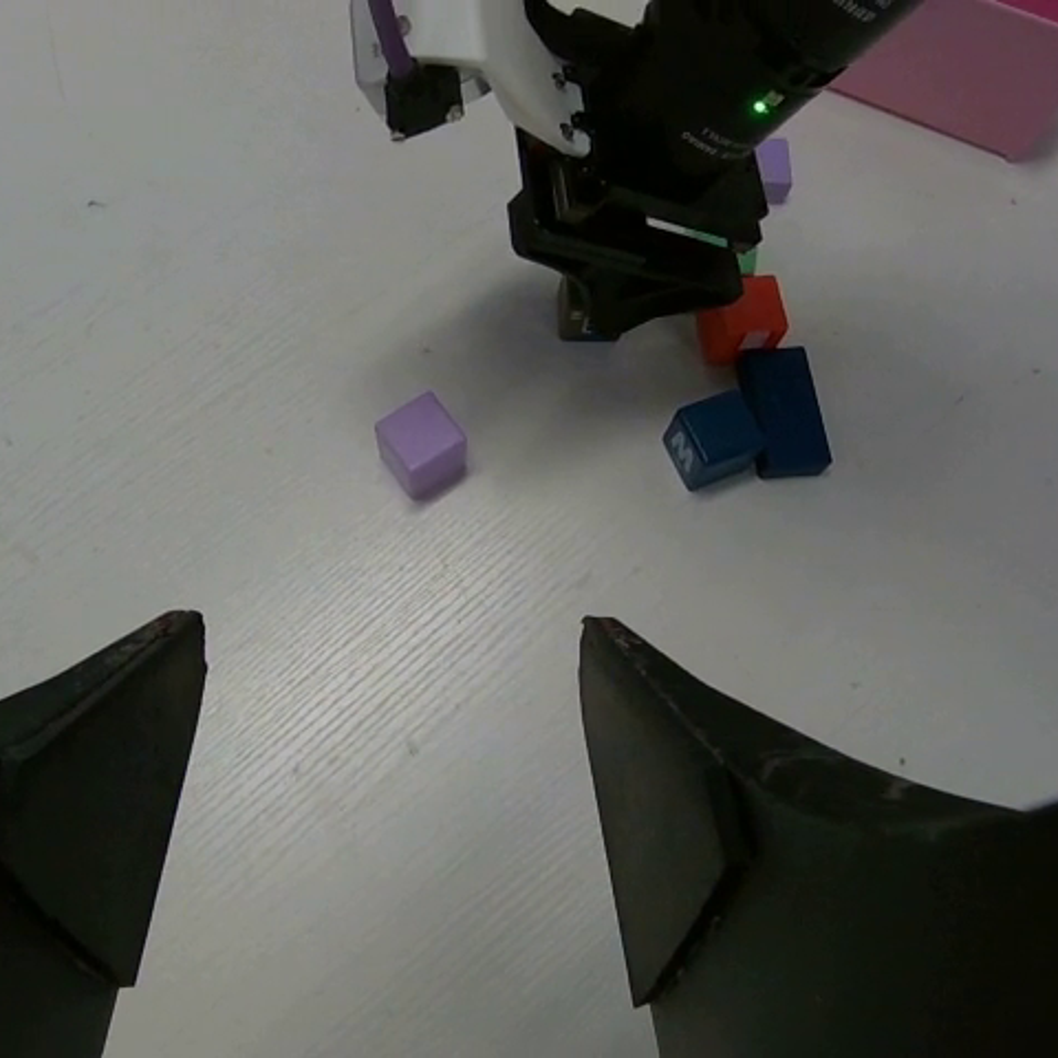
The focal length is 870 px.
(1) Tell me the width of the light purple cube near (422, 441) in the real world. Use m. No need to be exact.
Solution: Around 0.03 metres across.
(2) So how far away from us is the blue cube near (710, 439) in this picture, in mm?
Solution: Somewhere near 370 millimetres.
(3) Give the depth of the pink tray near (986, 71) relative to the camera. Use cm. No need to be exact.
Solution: Around 42 centimetres.
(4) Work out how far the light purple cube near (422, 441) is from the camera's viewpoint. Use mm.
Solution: Estimated at 373 millimetres.
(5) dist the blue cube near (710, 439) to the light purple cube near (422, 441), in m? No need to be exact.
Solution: It comes to 0.12 metres.
